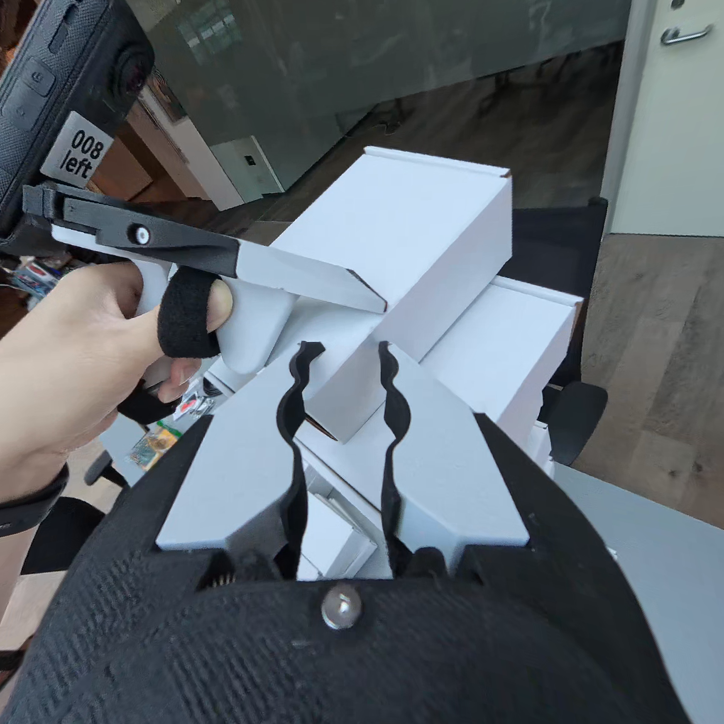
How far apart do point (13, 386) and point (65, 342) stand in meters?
0.025

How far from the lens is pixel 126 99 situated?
16.1 centimetres

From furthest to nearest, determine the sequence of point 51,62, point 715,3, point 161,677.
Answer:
point 715,3 → point 51,62 → point 161,677

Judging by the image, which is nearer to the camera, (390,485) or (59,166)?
(390,485)

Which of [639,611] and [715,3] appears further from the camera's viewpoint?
[715,3]

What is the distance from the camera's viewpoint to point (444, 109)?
13.737ft

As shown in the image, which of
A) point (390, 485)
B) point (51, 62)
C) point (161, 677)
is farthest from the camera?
point (51, 62)

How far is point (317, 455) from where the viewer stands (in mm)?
187

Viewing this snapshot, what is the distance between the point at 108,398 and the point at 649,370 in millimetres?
1952

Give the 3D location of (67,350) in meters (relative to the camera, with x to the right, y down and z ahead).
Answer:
(-0.125, -0.004, 0.137)

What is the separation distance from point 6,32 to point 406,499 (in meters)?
7.900

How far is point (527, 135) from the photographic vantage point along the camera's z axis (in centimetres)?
315.8

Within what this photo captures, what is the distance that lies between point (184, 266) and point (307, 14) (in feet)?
9.539

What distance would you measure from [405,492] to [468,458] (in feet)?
0.063

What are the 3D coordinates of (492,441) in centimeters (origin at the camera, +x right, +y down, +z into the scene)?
(3.3, 2.0, 8.6)

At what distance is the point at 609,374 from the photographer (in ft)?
5.190

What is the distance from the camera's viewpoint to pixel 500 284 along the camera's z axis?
0.209 meters

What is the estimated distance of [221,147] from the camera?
13.718 feet

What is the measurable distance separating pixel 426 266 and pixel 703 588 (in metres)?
0.802

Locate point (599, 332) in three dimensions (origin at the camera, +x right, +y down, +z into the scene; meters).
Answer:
(1.179, -0.140, 1.727)

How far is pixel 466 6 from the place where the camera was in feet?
5.554

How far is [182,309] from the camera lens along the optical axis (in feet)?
0.456

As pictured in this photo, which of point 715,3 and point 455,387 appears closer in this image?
point 455,387
